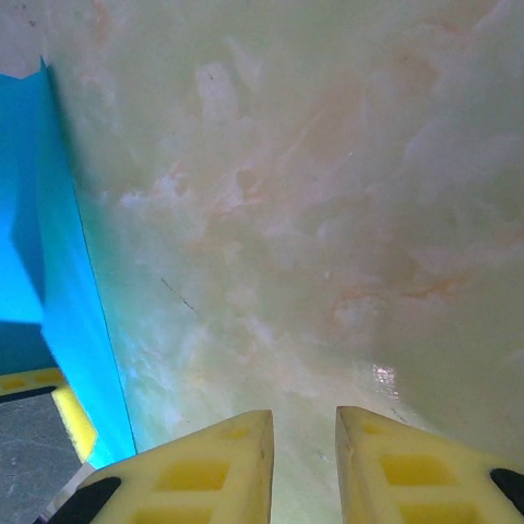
- Work out how far left or right the blue paper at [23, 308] is from the claw. (in centimetres)
- 10.6 cm to the left
- What's the approach-axis offset to the blue paper from the fingertips? (in centimetres)
- 7.0 cm
